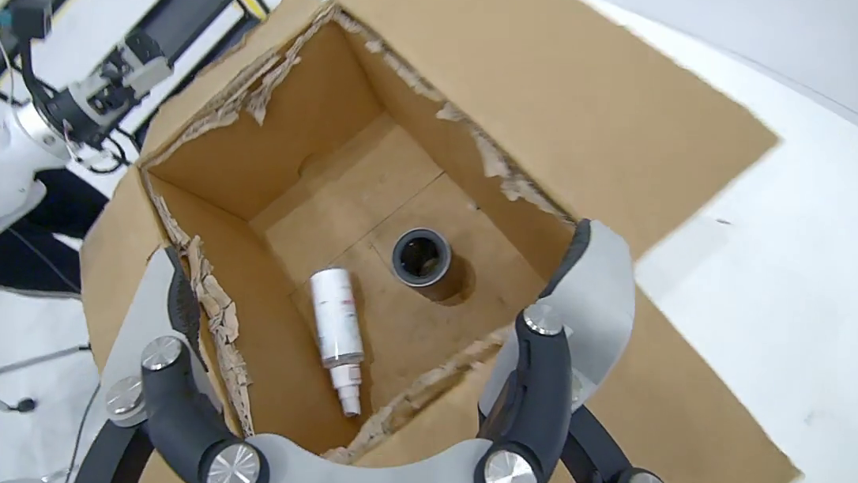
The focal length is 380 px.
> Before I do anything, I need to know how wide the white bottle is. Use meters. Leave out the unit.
0.04
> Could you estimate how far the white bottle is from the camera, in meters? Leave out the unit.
0.37
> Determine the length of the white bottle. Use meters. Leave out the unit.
0.14
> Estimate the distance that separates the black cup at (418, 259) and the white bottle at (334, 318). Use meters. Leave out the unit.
0.10
